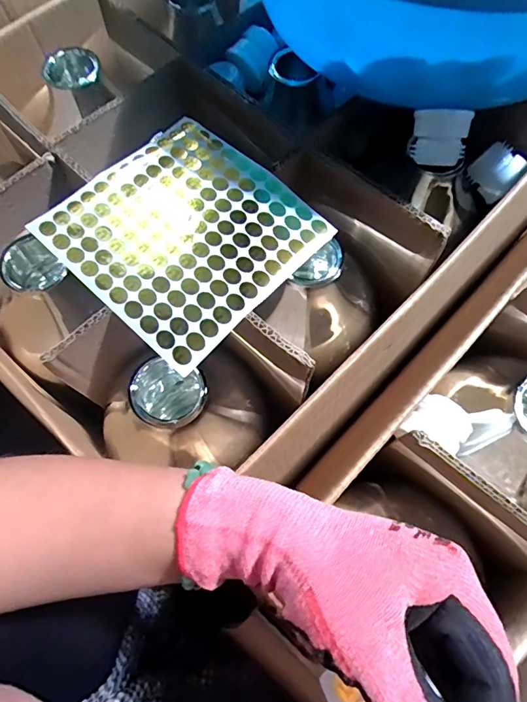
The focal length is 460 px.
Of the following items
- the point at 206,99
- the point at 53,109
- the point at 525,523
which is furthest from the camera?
the point at 206,99

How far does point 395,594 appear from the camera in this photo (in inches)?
6.90

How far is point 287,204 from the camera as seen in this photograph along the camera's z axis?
1.146 ft

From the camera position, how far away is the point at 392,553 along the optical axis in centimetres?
18.4

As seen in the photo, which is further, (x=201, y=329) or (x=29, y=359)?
(x=29, y=359)

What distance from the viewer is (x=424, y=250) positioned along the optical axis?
0.356m

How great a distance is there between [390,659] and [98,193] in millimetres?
356

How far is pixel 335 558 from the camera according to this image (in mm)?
185

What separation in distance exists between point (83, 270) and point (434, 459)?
0.272m

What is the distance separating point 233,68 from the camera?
42.6 centimetres

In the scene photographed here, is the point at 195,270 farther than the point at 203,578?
Yes

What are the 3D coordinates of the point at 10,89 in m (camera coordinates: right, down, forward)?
(-0.286, -0.296, 0.518)

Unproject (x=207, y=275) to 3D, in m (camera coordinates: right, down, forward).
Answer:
(-0.040, -0.054, 0.325)

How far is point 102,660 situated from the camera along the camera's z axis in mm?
328

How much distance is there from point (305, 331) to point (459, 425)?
0.448ft

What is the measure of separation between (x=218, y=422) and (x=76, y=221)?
0.609ft

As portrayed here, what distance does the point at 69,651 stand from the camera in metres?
0.314

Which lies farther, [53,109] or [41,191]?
[53,109]

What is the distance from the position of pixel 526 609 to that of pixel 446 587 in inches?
7.26

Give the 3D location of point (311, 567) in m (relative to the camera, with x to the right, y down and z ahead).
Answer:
(0.020, 0.088, 0.187)

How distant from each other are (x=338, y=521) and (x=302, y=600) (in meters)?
0.035

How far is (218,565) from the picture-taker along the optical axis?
0.212 meters

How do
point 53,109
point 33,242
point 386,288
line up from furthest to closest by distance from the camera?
point 53,109, point 386,288, point 33,242
